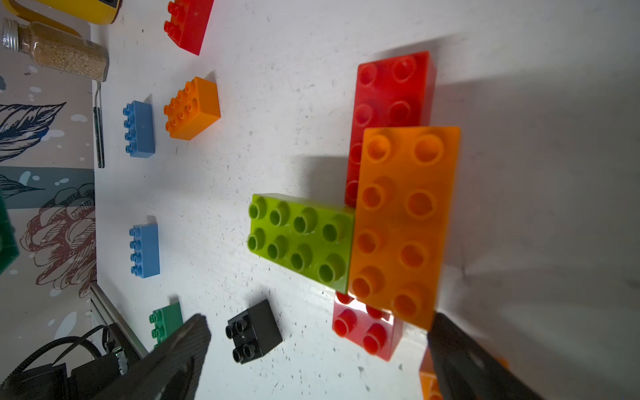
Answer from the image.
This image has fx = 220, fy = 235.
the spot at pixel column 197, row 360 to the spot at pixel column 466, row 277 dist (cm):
12
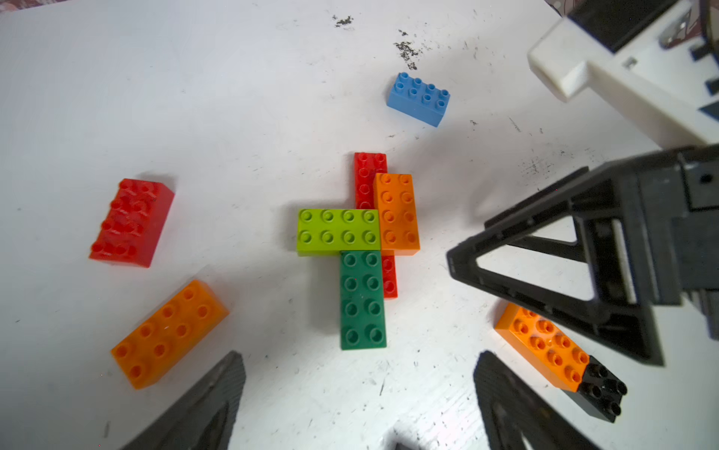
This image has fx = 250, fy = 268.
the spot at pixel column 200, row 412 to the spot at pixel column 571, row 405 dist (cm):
28
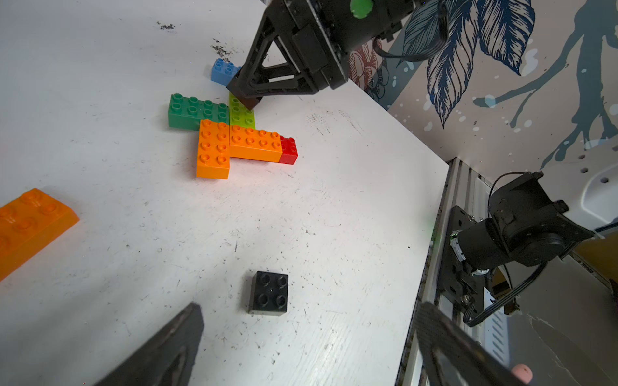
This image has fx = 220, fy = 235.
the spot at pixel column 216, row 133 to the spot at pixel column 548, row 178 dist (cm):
71
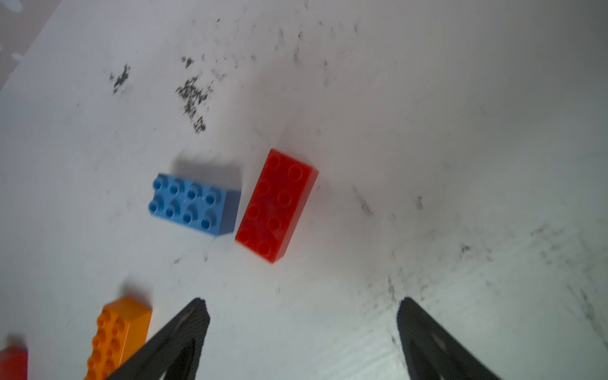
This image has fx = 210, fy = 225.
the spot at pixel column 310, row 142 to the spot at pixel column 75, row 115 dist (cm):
26
